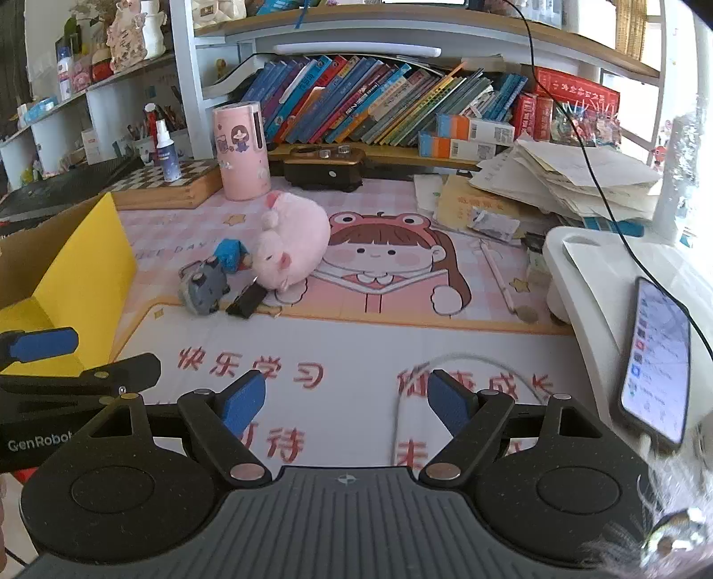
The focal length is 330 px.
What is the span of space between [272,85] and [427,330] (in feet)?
1.87

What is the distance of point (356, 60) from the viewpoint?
50.7 centimetres

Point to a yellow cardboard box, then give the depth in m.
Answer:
(85, 276), 0.248 m

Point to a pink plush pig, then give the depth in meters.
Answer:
[292, 247], 0.308 meters

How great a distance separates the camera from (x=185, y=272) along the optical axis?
0.32m

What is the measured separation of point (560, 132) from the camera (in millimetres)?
465

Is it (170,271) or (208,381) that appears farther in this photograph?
(170,271)

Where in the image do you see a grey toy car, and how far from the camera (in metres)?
(205, 287), 0.301 metres

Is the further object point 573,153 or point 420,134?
point 420,134

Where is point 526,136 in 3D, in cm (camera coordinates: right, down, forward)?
(34.9, -30.4, 51.3)

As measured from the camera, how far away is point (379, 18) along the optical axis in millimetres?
439

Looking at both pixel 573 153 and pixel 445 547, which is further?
pixel 573 153

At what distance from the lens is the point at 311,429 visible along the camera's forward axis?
22.1 centimetres

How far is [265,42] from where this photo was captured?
63.8 centimetres

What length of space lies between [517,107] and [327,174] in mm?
386

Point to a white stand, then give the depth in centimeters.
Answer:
(578, 319), 21.4 centimeters

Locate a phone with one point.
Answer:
[655,361]

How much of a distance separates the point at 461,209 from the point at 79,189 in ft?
2.77

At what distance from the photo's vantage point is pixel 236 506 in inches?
1.79

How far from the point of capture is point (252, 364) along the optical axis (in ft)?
0.88

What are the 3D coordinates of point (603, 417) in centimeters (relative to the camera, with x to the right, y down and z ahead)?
(17.6, 8.3, 16.4)

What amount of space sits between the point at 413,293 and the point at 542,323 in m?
0.14

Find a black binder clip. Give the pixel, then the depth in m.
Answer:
(245, 303), 0.308 m
